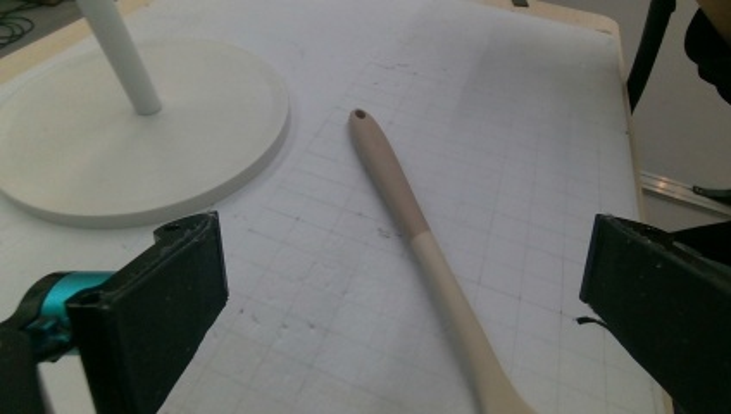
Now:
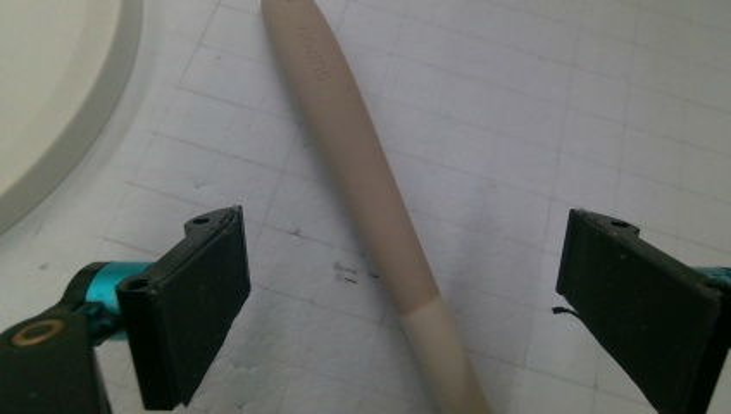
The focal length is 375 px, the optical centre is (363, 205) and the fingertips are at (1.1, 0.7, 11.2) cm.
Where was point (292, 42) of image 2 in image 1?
[364, 132]
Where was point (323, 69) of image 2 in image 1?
[378, 143]
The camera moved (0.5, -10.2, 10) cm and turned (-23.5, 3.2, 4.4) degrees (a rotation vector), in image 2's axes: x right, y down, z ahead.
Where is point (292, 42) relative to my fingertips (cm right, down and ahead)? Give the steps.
Match in image 1: (364, 132)
Lens distortion: small
Without the rotation = (364, 132) rotated by (23.5, -3.2, -4.4) degrees = (327, -52)
Parallax in y = -52 - 42 = -94 px
Pixels from centre = -52 - 205 = -257 px
Depth = (focal length * move down - pixels from centre * move ahead) / parallax = (375 * (-10.2) - (-257) * 10) / (-94) = (-3825 - (-2570)) / (-94) = -1255 / (-94) = 13.4 cm
Right of the camera = (x - centre x) * depth / focal length = (292 - 363) * 13.4 / 375 = -2.5 cm
Down from the camera = (y - centre y) * depth / focal length = (42 - 205) * 13.4 / 375 = -5.8 cm
From the fingertips = (right, down, depth) - fingertips = (-2.5, -5.8, 13.4) - (1.1, 0.7, 11.2) = (-3.6, -6.5, 2.2) cm
Is that point where the fingertips would close? no
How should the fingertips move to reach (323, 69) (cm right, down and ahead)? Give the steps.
Match in image 1: (378, 143)
Lens distortion: small
Without the rotation = (378, 143) rotated by (23.5, -3.2, -4.4) degrees = (345, -38)
Parallax in y = -38 - 69 = -107 px
Pixels from centre = -38 - 205 = -243 px
Depth = (focal length * move down - pixels from centre * move ahead) / parallax = (375 * (-10.2) - (-243) * 10) / (-107) = (-3825 - (-2430)) / (-107) = -1395 / (-107) = 13.0 cm
Right of the camera = (x - centre x) * depth / focal length = (323 - 363) * 13.0 / 375 = -1.4 cm
Down from the camera = (y - centre y) * depth / focal length = (69 - 205) * 13.0 / 375 = -4.7 cm
From the fingertips = (right, down, depth) - fingertips = (-1.4, -4.7, 13.0) - (1.1, 0.7, 11.2) = (-2.5, -5.4, 1.8) cm
Is that point where the fingertips would close? no
